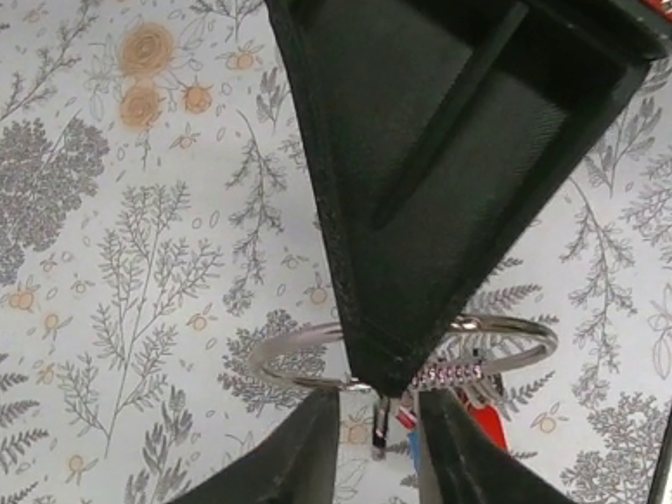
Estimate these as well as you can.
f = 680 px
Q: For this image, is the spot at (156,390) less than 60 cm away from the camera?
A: yes
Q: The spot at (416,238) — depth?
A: around 13.3 cm
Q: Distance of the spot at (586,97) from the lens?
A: around 12.1 cm
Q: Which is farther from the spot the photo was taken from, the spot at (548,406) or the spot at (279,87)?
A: the spot at (279,87)
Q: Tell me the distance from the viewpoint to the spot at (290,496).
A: around 8.4 cm
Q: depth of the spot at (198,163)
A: around 43.0 cm
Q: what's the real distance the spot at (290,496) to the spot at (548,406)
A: around 28.3 cm
